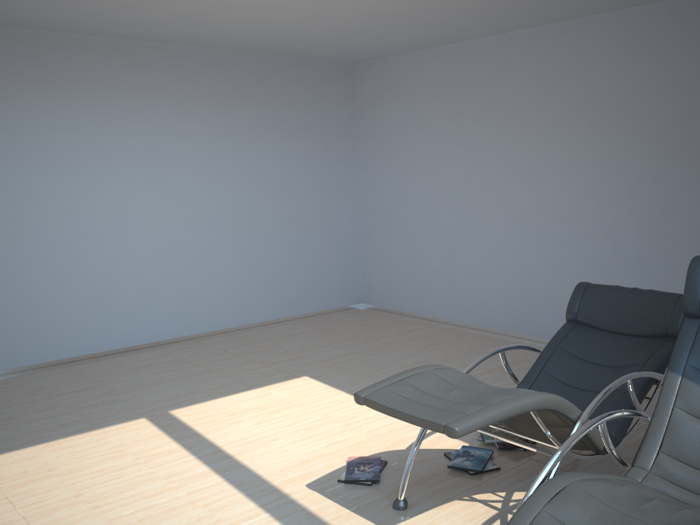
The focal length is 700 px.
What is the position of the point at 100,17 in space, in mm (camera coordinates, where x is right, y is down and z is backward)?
(-1988, -1955, -5619)

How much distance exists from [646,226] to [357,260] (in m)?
3.70

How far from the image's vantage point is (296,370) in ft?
19.7

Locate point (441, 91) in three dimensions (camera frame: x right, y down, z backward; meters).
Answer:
(0.96, -1.79, -7.34)

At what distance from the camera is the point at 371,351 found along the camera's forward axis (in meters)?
6.54

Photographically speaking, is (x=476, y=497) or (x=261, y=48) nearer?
(x=476, y=497)

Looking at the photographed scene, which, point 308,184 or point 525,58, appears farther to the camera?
point 308,184

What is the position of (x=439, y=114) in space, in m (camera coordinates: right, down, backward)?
(0.95, -1.56, -7.39)

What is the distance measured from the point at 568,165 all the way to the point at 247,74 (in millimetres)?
3426

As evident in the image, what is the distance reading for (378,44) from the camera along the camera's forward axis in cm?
707

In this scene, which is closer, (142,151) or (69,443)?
(69,443)

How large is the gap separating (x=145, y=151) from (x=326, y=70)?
95.0 inches

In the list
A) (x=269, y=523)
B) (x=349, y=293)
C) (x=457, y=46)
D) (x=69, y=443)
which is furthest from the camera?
(x=349, y=293)

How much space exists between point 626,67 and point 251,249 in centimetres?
411

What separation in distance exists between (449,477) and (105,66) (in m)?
4.84

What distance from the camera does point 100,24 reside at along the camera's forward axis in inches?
232

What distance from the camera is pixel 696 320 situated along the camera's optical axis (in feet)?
10.2

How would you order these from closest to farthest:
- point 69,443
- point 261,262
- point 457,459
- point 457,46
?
1. point 457,459
2. point 69,443
3. point 457,46
4. point 261,262

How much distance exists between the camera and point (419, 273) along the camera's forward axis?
786 centimetres

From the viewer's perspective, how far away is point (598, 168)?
604 centimetres

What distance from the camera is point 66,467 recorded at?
4.14 m

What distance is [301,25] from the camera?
6105mm

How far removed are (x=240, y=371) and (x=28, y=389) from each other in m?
1.67
